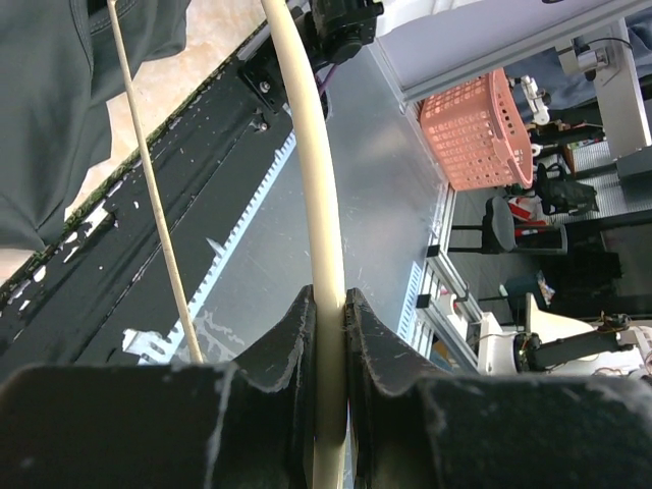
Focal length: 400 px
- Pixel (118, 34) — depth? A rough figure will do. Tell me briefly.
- It's roughly 305 millimeters from the lens.
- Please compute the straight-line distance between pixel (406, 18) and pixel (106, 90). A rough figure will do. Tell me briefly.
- That's roughly 343 millimeters.
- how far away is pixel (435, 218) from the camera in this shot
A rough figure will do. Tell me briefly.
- Looks like 889 millimeters.
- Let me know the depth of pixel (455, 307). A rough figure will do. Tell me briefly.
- Roughly 864 millimeters from the viewpoint.
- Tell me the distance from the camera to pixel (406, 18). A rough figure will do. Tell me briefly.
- The camera is 466 millimeters from pixel (406, 18).
